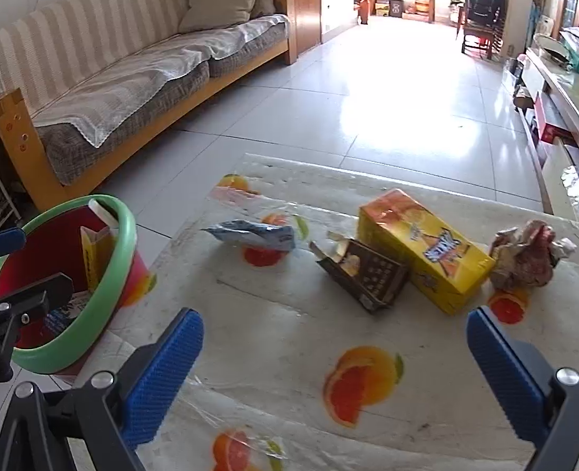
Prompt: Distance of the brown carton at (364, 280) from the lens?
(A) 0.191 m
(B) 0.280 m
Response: (B)

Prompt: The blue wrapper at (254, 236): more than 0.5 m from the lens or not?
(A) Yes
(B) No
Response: (B)

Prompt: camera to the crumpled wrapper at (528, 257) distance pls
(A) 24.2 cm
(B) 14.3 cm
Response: (A)

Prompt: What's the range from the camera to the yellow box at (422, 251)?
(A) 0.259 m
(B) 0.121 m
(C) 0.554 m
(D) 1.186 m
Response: (A)

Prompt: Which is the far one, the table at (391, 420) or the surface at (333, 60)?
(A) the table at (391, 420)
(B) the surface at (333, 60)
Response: (B)

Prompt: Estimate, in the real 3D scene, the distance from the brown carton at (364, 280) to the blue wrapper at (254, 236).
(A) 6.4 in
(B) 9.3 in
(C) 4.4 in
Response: (C)

